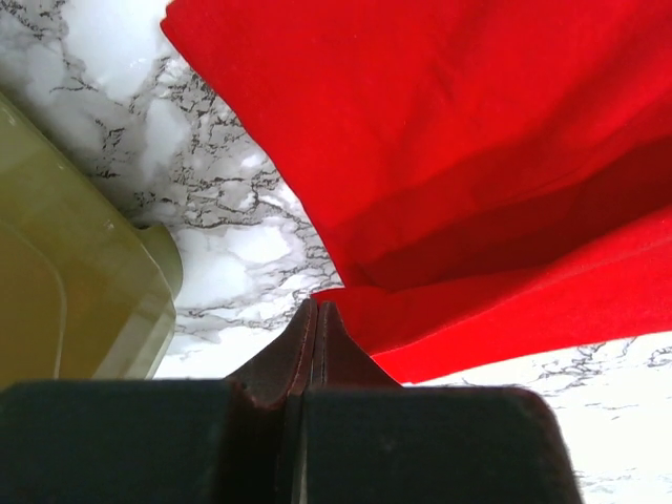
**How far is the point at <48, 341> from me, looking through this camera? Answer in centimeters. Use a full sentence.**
The distance from the camera to the point at <48, 341> is 13.1 centimeters.

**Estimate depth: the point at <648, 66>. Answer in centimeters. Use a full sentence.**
The point at <648, 66> lies at roughly 12.6 centimeters from the camera.

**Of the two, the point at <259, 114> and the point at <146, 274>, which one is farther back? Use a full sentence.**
Between the point at <259, 114> and the point at <146, 274>, the more distant from the lens is the point at <146, 274>.

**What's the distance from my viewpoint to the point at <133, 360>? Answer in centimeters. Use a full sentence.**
The camera is separated from the point at <133, 360> by 16.5 centimeters.

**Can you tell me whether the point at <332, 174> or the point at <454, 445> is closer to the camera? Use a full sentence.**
Between the point at <332, 174> and the point at <454, 445>, the lens is nearest to the point at <454, 445>.

